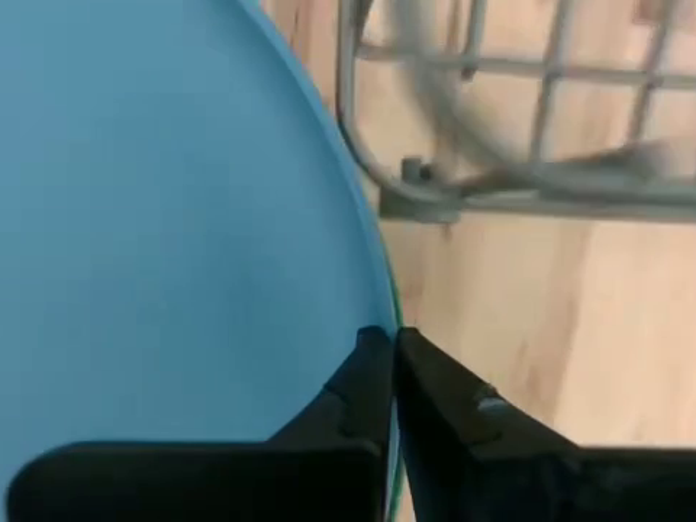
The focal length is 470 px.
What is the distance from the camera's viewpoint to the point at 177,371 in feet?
0.477

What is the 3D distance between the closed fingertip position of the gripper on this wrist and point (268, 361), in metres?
0.044

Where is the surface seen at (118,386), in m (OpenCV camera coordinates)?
(-0.074, 0.040, 0.149)

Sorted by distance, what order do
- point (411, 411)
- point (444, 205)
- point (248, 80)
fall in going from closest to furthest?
point (411, 411), point (248, 80), point (444, 205)

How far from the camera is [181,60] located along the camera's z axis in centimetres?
11.9

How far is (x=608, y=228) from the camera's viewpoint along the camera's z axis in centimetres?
18.4

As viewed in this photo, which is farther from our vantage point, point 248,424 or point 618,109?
point 618,109

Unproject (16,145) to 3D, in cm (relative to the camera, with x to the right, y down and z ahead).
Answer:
(-9.6, -3.3, 13.5)

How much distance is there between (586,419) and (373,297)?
0.130 meters

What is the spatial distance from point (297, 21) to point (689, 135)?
15.7 centimetres

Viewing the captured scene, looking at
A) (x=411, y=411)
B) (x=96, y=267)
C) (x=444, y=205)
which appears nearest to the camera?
(x=411, y=411)

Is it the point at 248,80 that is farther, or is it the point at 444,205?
the point at 444,205

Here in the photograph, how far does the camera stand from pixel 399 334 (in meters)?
0.098

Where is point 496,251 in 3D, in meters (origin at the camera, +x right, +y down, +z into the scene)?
(0.058, -0.004, 0.181)

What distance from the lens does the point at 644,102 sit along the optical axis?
0.180 meters

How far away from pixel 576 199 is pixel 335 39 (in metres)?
0.109

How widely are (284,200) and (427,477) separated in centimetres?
7.5

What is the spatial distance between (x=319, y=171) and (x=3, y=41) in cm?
9.4

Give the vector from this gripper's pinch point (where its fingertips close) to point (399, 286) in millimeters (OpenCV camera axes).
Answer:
(9, -9, 70)

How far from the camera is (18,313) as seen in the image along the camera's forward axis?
14.8cm

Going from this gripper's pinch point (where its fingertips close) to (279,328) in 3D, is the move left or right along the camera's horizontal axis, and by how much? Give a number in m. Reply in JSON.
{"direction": "left", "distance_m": 0.030}

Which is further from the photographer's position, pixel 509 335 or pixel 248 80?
pixel 509 335

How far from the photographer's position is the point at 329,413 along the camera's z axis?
0.064 metres

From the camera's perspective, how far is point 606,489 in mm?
34

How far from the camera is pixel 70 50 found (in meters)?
0.124

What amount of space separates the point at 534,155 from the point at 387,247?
0.216ft

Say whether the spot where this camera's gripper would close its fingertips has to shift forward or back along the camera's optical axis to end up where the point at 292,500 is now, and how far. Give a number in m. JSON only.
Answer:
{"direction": "back", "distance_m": 0.074}
